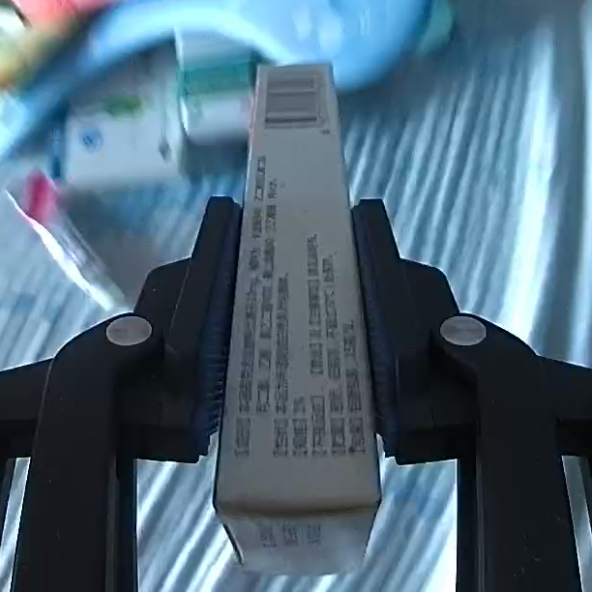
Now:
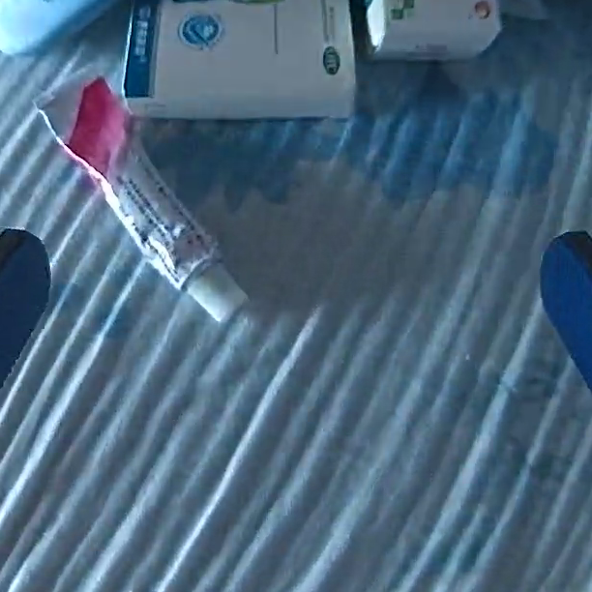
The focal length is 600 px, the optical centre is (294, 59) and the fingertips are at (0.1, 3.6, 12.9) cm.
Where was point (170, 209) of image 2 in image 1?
[79, 246]
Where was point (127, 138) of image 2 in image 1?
[56, 208]
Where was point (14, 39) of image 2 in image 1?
out of view
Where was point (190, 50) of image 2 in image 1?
[86, 151]
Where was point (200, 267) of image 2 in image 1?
[95, 278]
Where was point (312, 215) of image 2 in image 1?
[162, 244]
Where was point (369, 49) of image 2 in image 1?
[191, 140]
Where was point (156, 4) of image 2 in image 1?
[66, 122]
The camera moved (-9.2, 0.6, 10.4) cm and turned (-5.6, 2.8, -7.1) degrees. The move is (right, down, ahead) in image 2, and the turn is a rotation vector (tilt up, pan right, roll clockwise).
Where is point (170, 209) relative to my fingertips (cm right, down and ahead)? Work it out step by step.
Match in image 1: (79, 246)
Lens distortion: too large to triangulate
Depth by eye ≈ 16.1 cm
Right of the camera ≈ -3.5 cm
Down from the camera ≈ 4.2 cm
Offset = (right, down, depth) - fingertips = (-3.5, 4.2, 16.1) - (0.1, 3.6, 12.9) = (-3.6, 0.6, 3.2) cm
If I closed now, would that point be between the fingertips? no
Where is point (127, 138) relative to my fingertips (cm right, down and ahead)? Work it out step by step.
Match in image 1: (56, 208)
Lens distortion: too large to triangulate
Depth by eye ≈ 16.6 cm
Right of the camera ≈ -4.8 cm
Down from the camera ≈ 2.3 cm
Offset = (right, down, depth) - fingertips = (-4.8, 2.3, 16.6) - (0.1, 3.6, 12.9) = (-4.9, -1.3, 3.7) cm
If I closed now, would that point be between the fingertips? no
